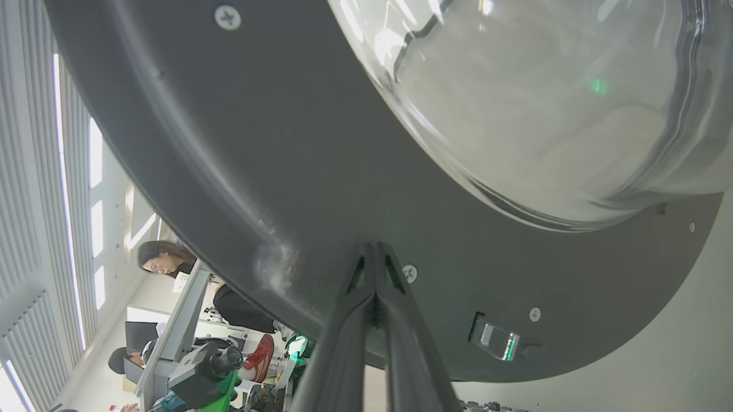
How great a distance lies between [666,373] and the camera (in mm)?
355

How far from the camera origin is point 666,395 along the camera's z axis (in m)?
0.346

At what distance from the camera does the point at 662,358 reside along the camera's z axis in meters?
0.367

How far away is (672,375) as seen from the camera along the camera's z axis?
35.0 centimetres

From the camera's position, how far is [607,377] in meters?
0.415
